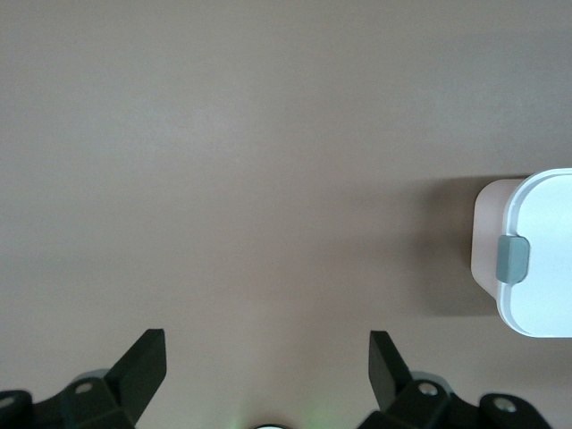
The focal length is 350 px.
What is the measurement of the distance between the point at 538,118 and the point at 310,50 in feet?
1.306

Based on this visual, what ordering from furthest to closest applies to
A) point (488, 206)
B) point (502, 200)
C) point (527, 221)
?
point (488, 206) > point (502, 200) > point (527, 221)

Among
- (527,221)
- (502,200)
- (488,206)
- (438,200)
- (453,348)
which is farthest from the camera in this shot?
(453,348)

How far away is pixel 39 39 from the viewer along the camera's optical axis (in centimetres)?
56.2

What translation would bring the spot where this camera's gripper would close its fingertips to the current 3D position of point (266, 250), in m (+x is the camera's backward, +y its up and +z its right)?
(-0.458, 0.004, -0.029)

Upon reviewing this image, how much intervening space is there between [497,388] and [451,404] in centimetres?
72.5

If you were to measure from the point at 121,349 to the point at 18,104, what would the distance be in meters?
0.473

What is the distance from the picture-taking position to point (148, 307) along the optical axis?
644 mm

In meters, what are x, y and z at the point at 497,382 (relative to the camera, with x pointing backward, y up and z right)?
(-0.665, -0.317, 0.404)

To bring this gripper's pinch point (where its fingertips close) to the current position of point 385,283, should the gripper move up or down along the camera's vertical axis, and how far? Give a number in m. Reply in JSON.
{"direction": "down", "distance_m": 0.057}

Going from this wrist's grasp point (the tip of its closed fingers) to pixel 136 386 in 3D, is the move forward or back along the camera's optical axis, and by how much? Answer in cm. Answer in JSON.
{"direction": "back", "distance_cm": 4.0}

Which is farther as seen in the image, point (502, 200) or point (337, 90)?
point (337, 90)

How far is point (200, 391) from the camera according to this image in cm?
67.6

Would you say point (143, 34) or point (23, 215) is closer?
point (143, 34)

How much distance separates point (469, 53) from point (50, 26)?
26.86 inches

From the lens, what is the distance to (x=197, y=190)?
0.604 meters

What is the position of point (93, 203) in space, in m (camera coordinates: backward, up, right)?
(-0.610, 0.027, -0.346)

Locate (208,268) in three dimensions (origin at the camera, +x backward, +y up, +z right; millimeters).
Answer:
(-629, -91, -146)

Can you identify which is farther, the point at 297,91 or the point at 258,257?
the point at 258,257

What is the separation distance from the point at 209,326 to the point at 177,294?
8.6 centimetres

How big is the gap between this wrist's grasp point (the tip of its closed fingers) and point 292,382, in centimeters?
56.6

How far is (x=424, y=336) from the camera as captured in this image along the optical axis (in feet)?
2.130

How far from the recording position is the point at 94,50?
56.4 centimetres

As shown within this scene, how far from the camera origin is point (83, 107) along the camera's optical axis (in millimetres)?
580

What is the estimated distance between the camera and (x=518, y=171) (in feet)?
1.942

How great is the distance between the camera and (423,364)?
660 mm

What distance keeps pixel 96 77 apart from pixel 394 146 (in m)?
0.511
